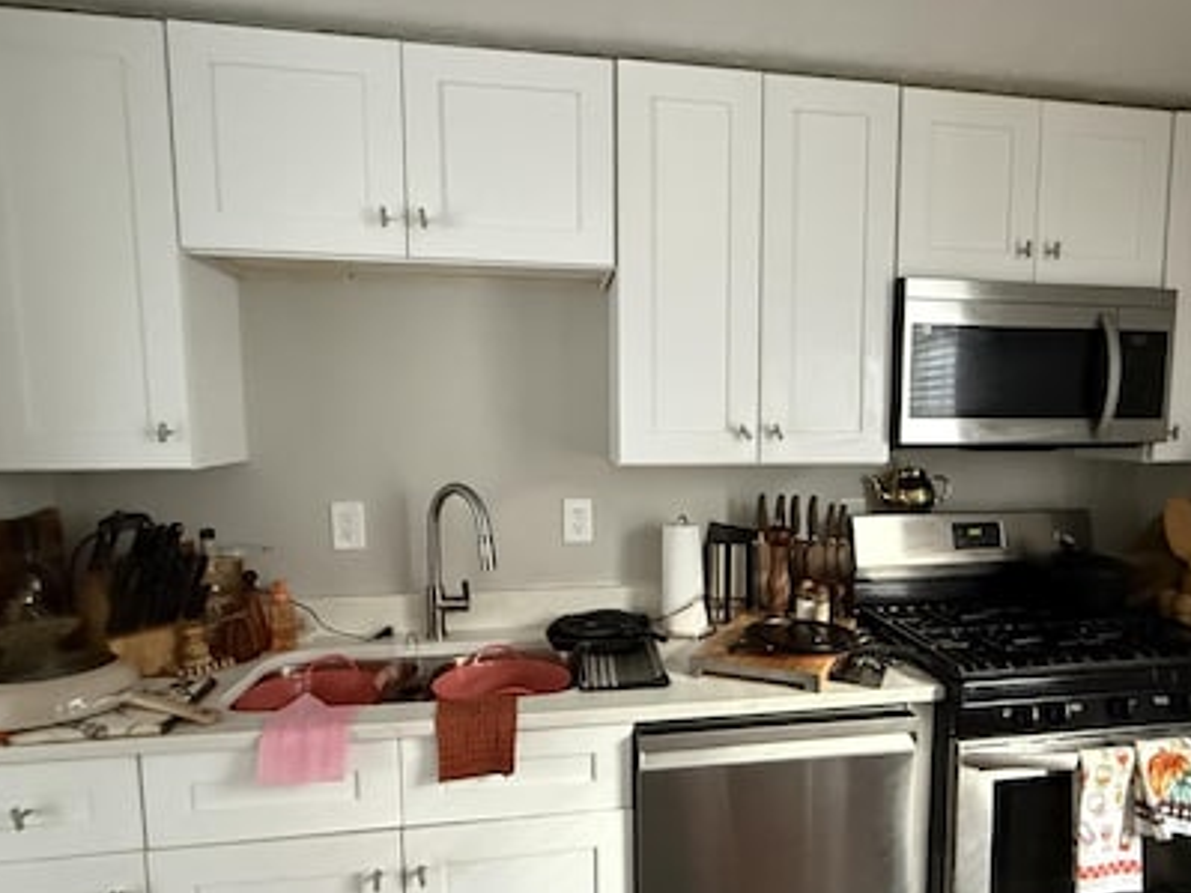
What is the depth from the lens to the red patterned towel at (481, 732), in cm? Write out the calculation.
Opposite edges: (476, 696), (476, 779)
Real span across the view ≈ 16.5 cm
Span in pixels = 779 - 696 = 83 px
Focal length ≈ 780 px
Distance from the camera = focal length * real span / span in pixels = 780 * 16.5 / 83 = 155.1 cm
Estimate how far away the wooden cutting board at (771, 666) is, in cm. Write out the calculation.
Opposite edges: (696, 645), (836, 664)
Real span across the view ≈ 32.4 cm
Span in pixels = sqrt((836 - 696)^2 + (664 - 645)^2) = 141 px
Distance from the camera = focal length * real span / span in pixels = 780 * 32.4 / 141 = 179.2 cm
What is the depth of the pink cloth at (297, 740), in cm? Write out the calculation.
Opposite edges: (257, 741), (350, 741)
Real span across the view ≈ 17.9 cm
Span in pixels = 350 - 257 = 93 px
Distance from the camera = focal length * real span / span in pixels = 780 * 17.9 / 93 = 150.1 cm
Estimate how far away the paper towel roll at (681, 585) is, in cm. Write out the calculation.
Opposite edges: (679, 518), (685, 638)
Real span across the view ≈ 33.5 cm
Span in pixels = sqrt((685 - 679)^2 + (638 - 518)^2) = 120 px
Distance from the camera = focal length * real span / span in pixels = 780 * 33.5 / 120 = 217.8 cm
